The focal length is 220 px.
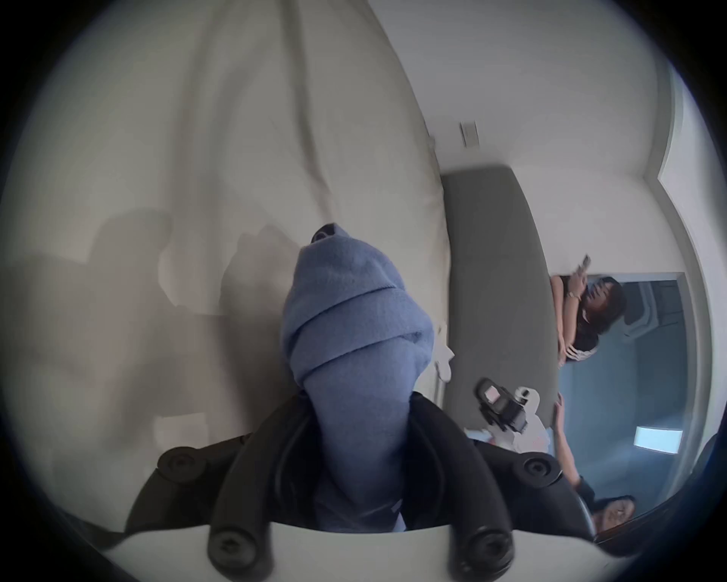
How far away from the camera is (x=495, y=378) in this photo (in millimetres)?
712

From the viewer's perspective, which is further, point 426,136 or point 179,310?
point 426,136

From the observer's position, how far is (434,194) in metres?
0.844

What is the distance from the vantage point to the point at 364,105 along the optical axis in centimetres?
28.7

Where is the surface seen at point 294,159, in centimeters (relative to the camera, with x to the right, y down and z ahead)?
(-6.1, -11.6, 15.9)

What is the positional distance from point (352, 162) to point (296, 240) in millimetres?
156

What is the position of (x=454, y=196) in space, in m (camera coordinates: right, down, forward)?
(0.561, -0.594, 1.180)

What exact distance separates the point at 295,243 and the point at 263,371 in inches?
4.02

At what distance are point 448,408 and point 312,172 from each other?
3.020ft

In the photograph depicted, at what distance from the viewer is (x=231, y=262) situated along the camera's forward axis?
118 millimetres

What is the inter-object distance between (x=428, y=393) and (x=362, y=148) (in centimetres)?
64.7

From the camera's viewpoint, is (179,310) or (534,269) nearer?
(179,310)

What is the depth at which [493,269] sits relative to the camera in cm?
89.1

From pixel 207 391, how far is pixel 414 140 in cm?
82.8

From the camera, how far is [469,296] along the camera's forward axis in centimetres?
90.8

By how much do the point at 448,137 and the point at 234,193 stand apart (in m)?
1.452

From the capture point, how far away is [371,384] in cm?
7.5

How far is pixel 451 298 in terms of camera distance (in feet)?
3.118

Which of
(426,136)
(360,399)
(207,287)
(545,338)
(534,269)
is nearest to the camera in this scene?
(360,399)

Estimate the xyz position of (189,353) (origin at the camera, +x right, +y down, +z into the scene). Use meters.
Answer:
(-0.096, 0.034, 0.090)

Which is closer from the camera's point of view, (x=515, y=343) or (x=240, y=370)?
(x=240, y=370)

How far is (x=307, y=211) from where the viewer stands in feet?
0.586

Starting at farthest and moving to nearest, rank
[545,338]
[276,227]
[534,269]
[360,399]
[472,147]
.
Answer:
[472,147]
[534,269]
[545,338]
[276,227]
[360,399]
